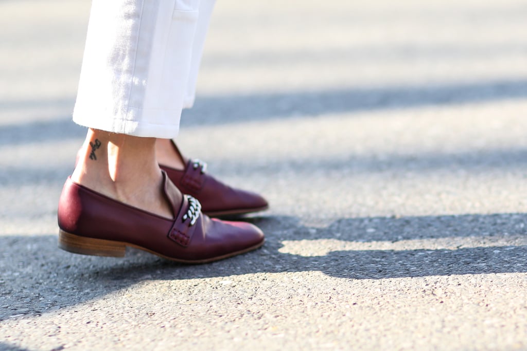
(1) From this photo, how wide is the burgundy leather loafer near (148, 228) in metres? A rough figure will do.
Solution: 0.1m.
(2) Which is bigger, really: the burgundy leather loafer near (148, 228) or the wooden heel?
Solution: The burgundy leather loafer.
